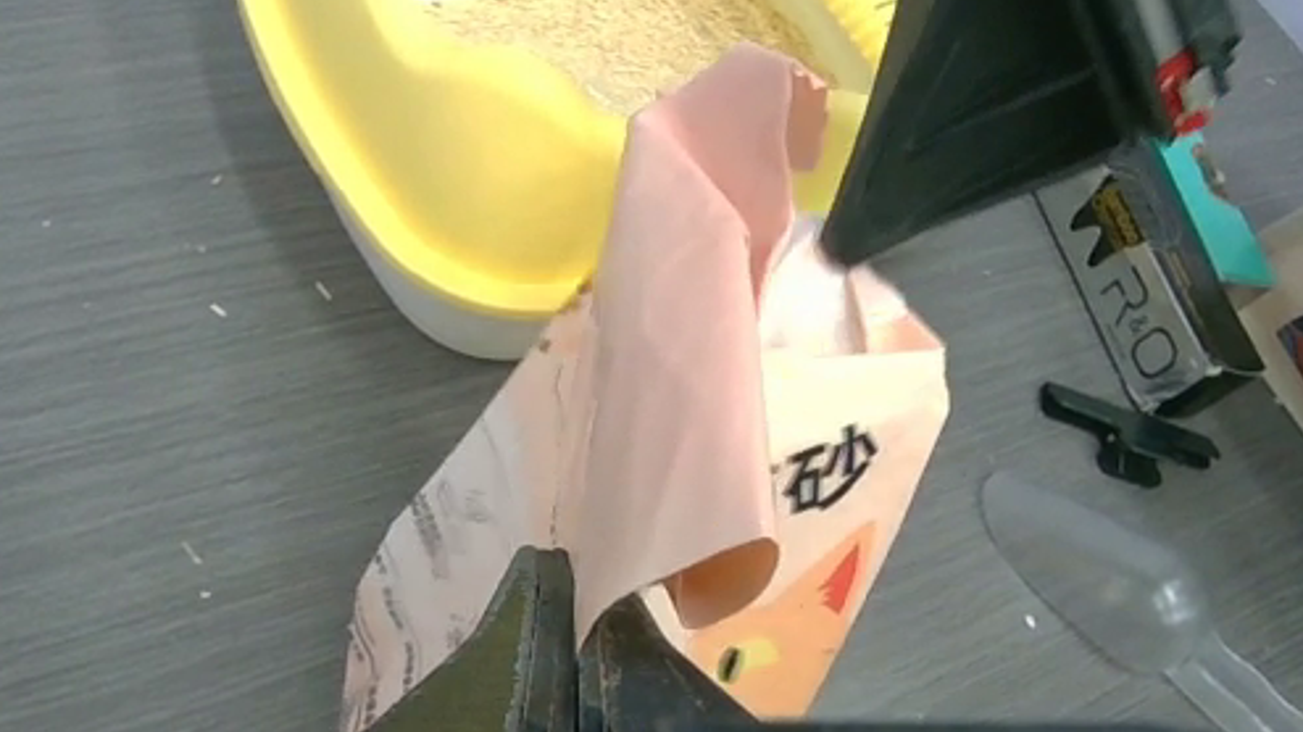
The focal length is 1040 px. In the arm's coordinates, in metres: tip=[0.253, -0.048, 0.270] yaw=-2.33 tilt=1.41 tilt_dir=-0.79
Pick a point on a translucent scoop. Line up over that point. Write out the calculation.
Translucent scoop: at (1122, 588)
Where the gripper would land: (571, 574)
Gap right in the image ≈ 0.300 m
Gap up in the image ≈ 0.118 m
Image right, in the arm's axes = (cos(yaw), sin(yaw)) = (cos(-2.33), sin(-2.33)) = (-0.688, -0.725)
Image up, in the arm's axes = (-sin(yaw), cos(yaw)) = (0.725, -0.688)
Move = gap right · image right + gap up · image up = 0.300 · (-0.688, -0.725) + 0.118 · (0.725, -0.688) = (-0.121, -0.299) m
Target = tip + move = (0.253, -0.048) + (-0.121, -0.299) = (0.132, -0.347) m
Length of the move = √((-0.121)² + (-0.299)²) = 0.323 m
Lined up before moving (within 0.02 m)? 0.323 ≥ 0.02, so no
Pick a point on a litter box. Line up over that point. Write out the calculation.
Litter box: at (461, 154)
Where the gripper would land: (571, 574)
Gap right in the image ≈ -0.014 m
Gap up in the image ≈ 0.206 m
Image right, in the arm's axes = (cos(yaw), sin(yaw)) = (cos(-2.33), sin(-2.33)) = (-0.688, -0.725)
Image up, in the arm's axes = (-sin(yaw), cos(yaw)) = (0.725, -0.688)
Move = gap right · image right + gap up · image up = -0.014 · (-0.688, -0.725) + 0.206 · (0.725, -0.688) = (0.159, -0.132) m
Target = tip + move = (0.253, -0.048) + (0.159, -0.132) = (0.412, -0.180) m
Length of the move = √(0.159² + (-0.132)²) = 0.207 m
Lined up before moving (within 0.02 m)? 0.207 ≥ 0.02, so no
